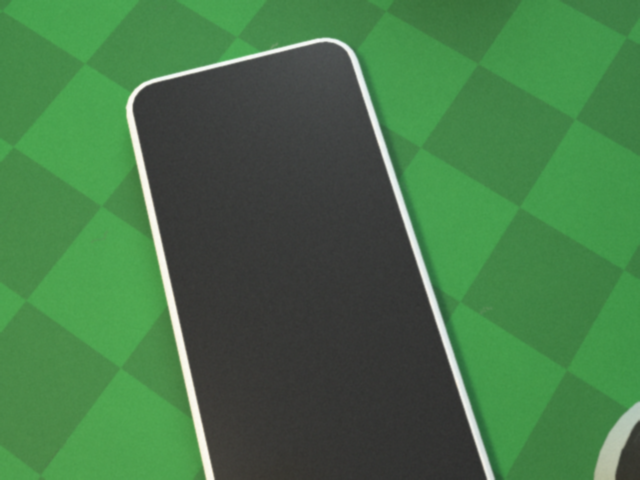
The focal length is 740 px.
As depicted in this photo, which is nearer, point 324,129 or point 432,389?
point 432,389

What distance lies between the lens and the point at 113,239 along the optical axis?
21.9 centimetres

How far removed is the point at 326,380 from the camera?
7.82 inches

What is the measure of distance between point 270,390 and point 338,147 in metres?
0.073

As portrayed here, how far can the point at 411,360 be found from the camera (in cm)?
20.0

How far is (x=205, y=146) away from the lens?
21.8 centimetres

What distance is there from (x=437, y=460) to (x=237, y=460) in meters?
0.052

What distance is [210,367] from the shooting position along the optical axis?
0.655ft

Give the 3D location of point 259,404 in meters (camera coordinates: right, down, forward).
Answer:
(-0.016, 0.044, 0.197)

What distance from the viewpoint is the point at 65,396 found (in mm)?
206

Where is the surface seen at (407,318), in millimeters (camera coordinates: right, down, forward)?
(24, 22, 203)

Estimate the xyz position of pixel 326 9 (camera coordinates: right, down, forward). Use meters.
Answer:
(0.002, -0.075, 0.241)

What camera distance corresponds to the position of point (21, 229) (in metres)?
0.220

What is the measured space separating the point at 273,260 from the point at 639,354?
10.6 cm

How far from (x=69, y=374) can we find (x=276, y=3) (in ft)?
0.434

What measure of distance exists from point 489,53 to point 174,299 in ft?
0.410

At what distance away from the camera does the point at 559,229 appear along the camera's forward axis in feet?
0.719

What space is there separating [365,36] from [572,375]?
0.122 m

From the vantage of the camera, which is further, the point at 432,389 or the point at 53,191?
the point at 53,191

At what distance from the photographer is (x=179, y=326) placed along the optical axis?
0.667ft
